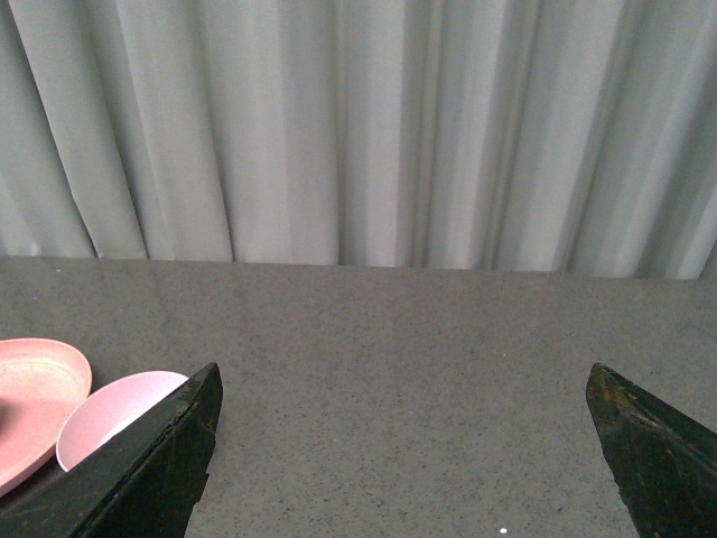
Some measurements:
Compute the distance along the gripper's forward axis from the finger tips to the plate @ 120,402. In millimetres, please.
Something like 233 mm.

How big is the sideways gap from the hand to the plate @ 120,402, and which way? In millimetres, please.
Just about 241 mm left.

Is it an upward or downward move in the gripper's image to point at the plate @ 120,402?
Camera frame says down.

